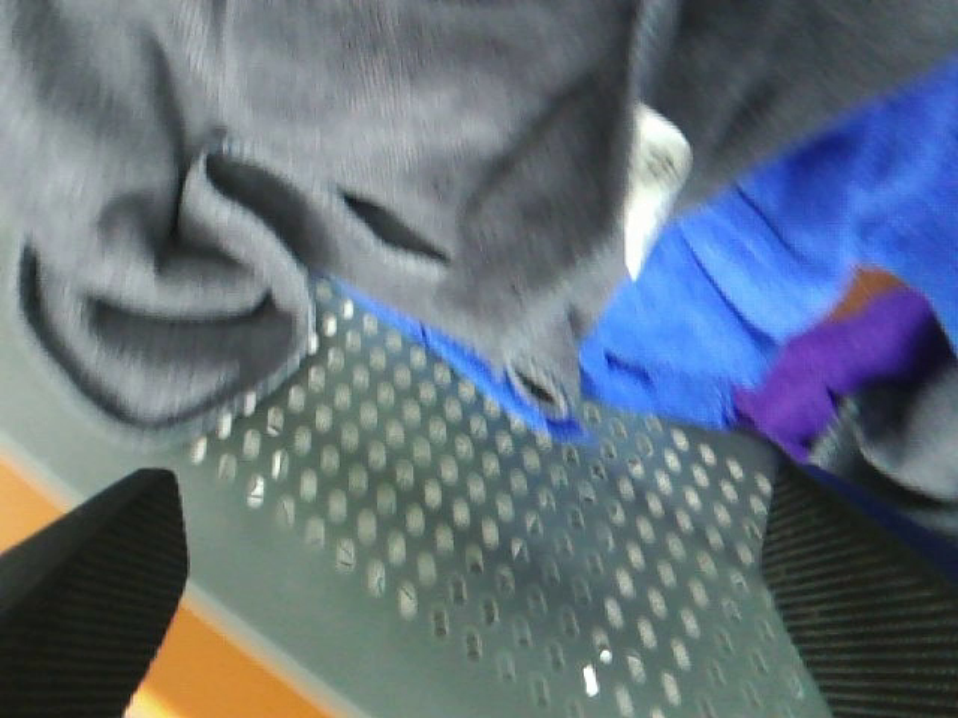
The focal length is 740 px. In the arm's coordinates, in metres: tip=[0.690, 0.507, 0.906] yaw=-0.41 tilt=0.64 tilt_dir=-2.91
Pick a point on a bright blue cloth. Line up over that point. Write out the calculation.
Bright blue cloth: at (749, 299)
Going straight down, the gripper lands at: (679, 225)
Gap right in the image ≈ 0.021 m
Gap up in the image ≈ -0.019 m
Image right, in the arm's axes = (cos(yaw), sin(yaw)) = (cos(-0.41), sin(-0.41)) = (0.917, -0.399)
Image up, in the arm's axes = (-sin(yaw), cos(yaw)) = (0.399, 0.917)
Move = gap right * image right + gap up * image up = 0.021 * (0.917, -0.399) + (-0.019) * (0.399, 0.917) = (0.012, -0.026) m
New position = tip + move = (0.690, 0.507) + (0.012, -0.026) = (0.702, 0.481) m
Distance to move = sqrt(0.012^2 + (-0.026)^2) = 0.029 m
Already lined up (within 0.02 m)? 0.029 >= 0.02, so no
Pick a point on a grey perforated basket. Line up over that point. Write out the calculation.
Grey perforated basket: at (494, 524)
Going straight down, the gripper lands at: (679, 225)
Gap right in the image ≈ -0.022 m
Gap up in the image ≈ -0.088 m
Image right, in the arm's axes = (cos(yaw), sin(yaw)) = (cos(-0.41), sin(-0.41)) = (0.917, -0.399)
Image up, in the arm's axes = (-sin(yaw), cos(yaw)) = (0.399, 0.917)
Move = gap right * image right + gap up * image up = -0.022 * (0.917, -0.399) + (-0.088) * (0.399, 0.917) = (-0.055, -0.072) m
New position = tip + move = (0.690, 0.507) + (-0.055, -0.072) = (0.635, 0.435) m
Distance to move = sqrt((-0.055)^2 + (-0.072)^2) = 0.091 m
Already lined up (within 0.02 m)? 0.091 >= 0.02, so no
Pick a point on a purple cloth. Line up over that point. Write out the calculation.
Purple cloth: at (838, 367)
Going straight down, the gripper lands at: (679, 225)
Gap right in the image ≈ 0.050 m
Gap up in the image ≈ -0.055 m
Image right, in the arm's axes = (cos(yaw), sin(yaw)) = (cos(-0.41), sin(-0.41)) = (0.917, -0.399)
Image up, in the arm's axes = (-sin(yaw), cos(yaw)) = (0.399, 0.917)
Move = gap right * image right + gap up * image up = 0.050 * (0.917, -0.399) + (-0.055) * (0.399, 0.917) = (0.024, -0.070) m
New position = tip + move = (0.690, 0.507) + (0.024, -0.070) = (0.714, 0.437) m
Distance to move = sqrt(0.024^2 + (-0.070)^2) = 0.074 m
Already lined up (within 0.02 m)? 0.074 >= 0.02, so no
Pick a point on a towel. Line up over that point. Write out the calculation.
Towel: at (376, 166)
Going straight down, the gripper lands at: (679, 225)
Gap right in the image ≈ -0.079 m
Gap up in the image ≈ 0.002 m
Image right, in the arm's axes = (cos(yaw), sin(yaw)) = (cos(-0.41), sin(-0.41)) = (0.917, -0.399)
Image up, in the arm's axes = (-sin(yaw), cos(yaw)) = (0.399, 0.917)
Move = gap right * image right + gap up * image up = -0.079 * (0.917, -0.399) + 0.002 * (0.399, 0.917) = (-0.072, 0.033) m
New position = tip + move = (0.690, 0.507) + (-0.072, 0.033) = (0.618, 0.540) m
Distance to move = sqrt((-0.072)^2 + 0.033^2) = 0.079 m
Already lined up (within 0.02 m)? 0.079 >= 0.02, so no
